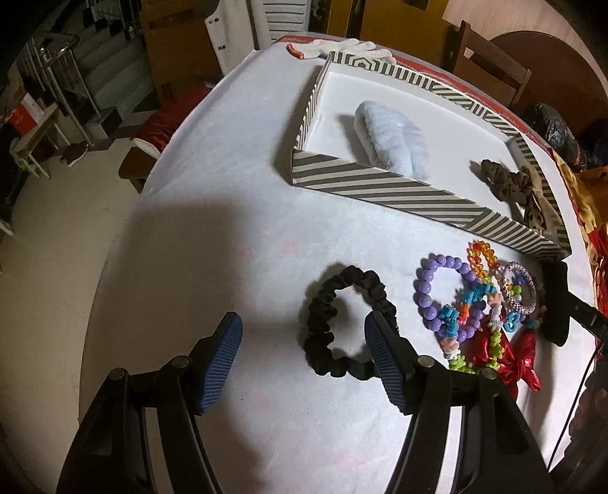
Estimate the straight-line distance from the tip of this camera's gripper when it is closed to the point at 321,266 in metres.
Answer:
0.036

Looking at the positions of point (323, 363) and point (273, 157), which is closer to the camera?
point (323, 363)

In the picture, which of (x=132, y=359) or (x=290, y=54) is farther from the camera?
(x=290, y=54)

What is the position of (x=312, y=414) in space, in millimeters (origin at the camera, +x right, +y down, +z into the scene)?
(5, 97, 118)

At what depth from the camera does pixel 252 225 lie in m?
0.158

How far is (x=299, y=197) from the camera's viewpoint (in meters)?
0.169

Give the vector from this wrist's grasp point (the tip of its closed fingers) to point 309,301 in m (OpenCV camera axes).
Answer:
(0.003, -0.006, 0.013)

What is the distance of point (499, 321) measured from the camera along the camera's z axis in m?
0.127

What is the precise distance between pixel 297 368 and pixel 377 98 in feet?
0.974

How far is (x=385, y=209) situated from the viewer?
0.563 ft

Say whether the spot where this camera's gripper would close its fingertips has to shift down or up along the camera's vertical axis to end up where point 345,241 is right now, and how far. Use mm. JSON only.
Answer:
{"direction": "up", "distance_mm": 44}

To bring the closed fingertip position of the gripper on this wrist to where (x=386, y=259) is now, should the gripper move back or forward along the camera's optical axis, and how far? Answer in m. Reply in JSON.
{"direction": "forward", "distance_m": 0.027}

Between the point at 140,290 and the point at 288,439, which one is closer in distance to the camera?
the point at 288,439

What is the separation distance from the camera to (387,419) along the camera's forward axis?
11.8 cm

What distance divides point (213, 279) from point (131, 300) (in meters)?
0.068

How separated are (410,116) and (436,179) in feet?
0.330

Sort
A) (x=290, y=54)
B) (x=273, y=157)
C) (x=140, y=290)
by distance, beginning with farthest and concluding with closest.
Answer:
1. (x=290, y=54)
2. (x=273, y=157)
3. (x=140, y=290)

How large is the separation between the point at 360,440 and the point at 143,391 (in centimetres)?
12.9

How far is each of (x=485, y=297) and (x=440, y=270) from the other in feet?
0.182

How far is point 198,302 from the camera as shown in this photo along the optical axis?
0.137 meters

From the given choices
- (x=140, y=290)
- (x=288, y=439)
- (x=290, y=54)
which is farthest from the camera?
(x=290, y=54)

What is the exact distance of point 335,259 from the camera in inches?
6.07

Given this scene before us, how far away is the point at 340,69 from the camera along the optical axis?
24.2 cm

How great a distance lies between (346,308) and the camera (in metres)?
0.143

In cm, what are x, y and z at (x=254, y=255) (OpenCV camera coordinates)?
(-3.3, 0.0, 15.0)

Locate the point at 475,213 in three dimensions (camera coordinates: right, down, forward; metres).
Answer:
(0.131, -0.032, 0.142)

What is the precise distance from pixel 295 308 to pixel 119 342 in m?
0.132
